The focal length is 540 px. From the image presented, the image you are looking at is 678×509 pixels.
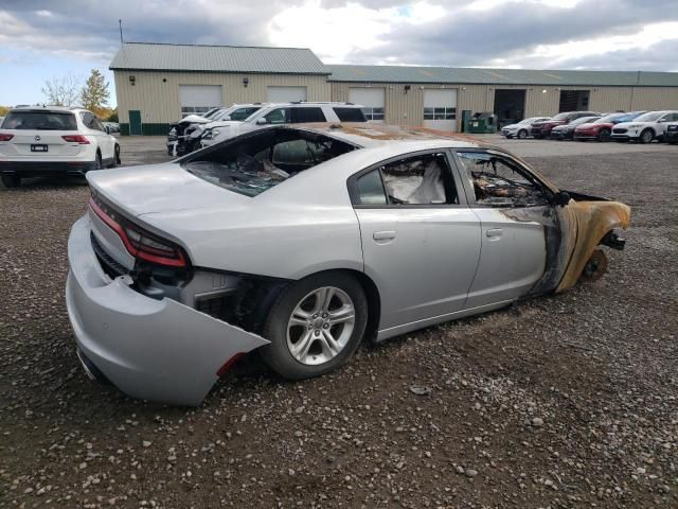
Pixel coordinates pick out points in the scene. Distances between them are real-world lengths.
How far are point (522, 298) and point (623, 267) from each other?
210 cm

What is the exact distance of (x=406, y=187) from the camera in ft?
11.7

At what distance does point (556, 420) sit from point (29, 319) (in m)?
3.63

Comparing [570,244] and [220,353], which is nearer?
[220,353]

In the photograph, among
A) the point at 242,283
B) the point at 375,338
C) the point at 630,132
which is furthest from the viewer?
the point at 630,132

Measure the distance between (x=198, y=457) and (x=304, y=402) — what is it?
2.20 feet

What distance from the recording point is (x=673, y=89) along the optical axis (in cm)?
5109

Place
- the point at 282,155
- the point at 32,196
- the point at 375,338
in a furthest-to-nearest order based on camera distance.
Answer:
the point at 32,196 > the point at 282,155 > the point at 375,338

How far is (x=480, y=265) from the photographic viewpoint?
375 centimetres

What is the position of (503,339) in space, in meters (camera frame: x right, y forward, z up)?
(1.18, 3.84, -0.61)

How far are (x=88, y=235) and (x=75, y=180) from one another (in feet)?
31.0

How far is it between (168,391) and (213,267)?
665 millimetres

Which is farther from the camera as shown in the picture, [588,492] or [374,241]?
[374,241]

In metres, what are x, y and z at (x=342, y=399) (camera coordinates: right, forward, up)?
(0.02, 3.04, -0.82)

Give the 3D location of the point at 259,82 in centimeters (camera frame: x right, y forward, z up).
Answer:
(-561, 3753, 1207)

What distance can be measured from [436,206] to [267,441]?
6.04 feet

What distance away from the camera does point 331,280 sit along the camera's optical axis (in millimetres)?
3018

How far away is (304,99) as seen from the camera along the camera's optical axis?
3881cm

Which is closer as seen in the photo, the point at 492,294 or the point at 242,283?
the point at 242,283

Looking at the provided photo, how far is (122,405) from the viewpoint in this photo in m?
2.89

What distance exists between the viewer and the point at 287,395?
304 cm

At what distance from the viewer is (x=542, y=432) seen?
2787 mm

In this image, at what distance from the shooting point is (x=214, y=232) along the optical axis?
263cm
